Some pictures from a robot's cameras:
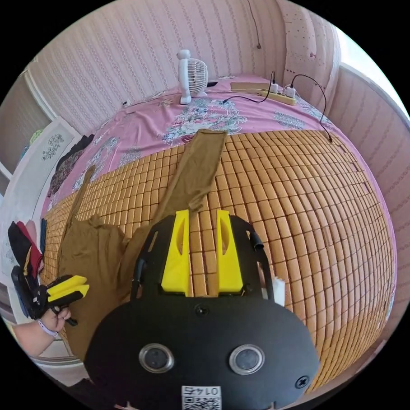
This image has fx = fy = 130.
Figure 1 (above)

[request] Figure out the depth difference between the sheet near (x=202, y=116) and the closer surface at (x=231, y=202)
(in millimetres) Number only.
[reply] 197
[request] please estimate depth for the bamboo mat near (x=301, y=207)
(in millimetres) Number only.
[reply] 222
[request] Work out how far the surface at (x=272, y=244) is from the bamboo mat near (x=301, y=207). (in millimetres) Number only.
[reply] 106
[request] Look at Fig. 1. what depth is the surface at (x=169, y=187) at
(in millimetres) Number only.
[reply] 305
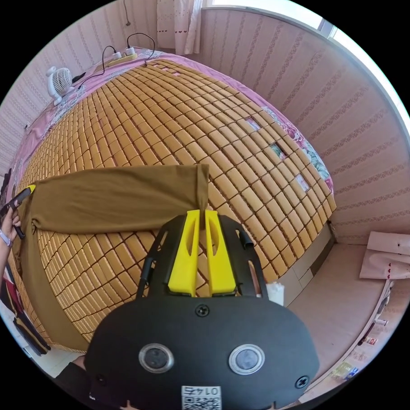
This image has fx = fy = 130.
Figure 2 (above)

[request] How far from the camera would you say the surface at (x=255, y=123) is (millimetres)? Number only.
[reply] 304
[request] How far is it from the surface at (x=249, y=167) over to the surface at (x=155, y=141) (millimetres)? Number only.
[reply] 237
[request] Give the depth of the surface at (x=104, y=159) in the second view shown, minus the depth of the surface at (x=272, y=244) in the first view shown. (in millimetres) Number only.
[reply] 57
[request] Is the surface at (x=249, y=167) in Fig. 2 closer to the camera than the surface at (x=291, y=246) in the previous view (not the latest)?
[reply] No
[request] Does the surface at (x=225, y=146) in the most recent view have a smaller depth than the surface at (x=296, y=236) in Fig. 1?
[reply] No
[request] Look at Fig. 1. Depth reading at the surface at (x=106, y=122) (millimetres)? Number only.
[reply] 891
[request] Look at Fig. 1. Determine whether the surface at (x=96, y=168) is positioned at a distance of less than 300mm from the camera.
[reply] No
